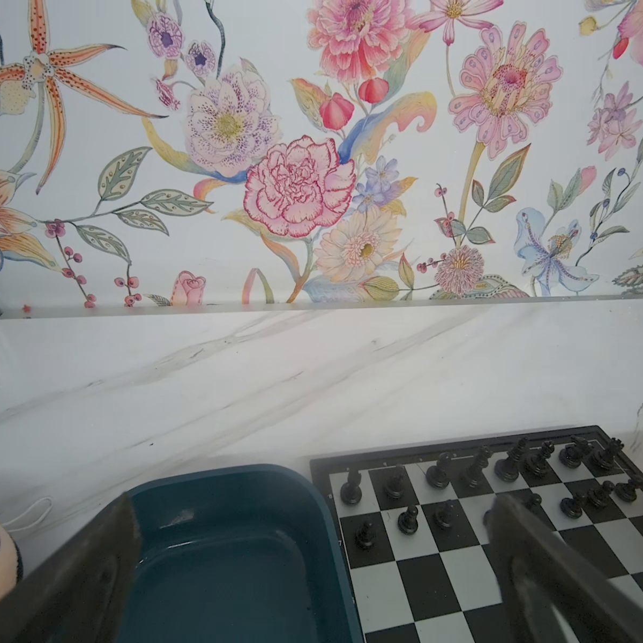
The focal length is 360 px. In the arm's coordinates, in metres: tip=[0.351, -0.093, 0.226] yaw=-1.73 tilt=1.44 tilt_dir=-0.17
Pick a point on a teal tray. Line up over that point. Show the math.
Teal tray: pixel (228, 476)
Where the gripper would land: below the picture
Offset right in the picture: about -0.048 m
Offset up in the picture: about 0.110 m
Picture right, in the arm's axes = (cos(yaw), sin(yaw)) = (cos(-1.73), sin(-1.73)) = (-0.159, -0.987)
Picture up, in the arm's axes = (-sin(yaw), cos(yaw)) = (0.987, -0.159)
Move = offset right * picture right + offset up * picture up = -0.048 * (-0.159, -0.987) + 0.110 * (0.987, -0.159) = (0.116, 0.030) m
New position = tip + move = (0.351, -0.093) + (0.116, 0.030) = (0.467, -0.063) m
Distance to move = sqrt(0.116^2 + 0.030^2) = 0.120 m
Lined up to begin with (within 0.02 m)? 0.120 >= 0.02, so no
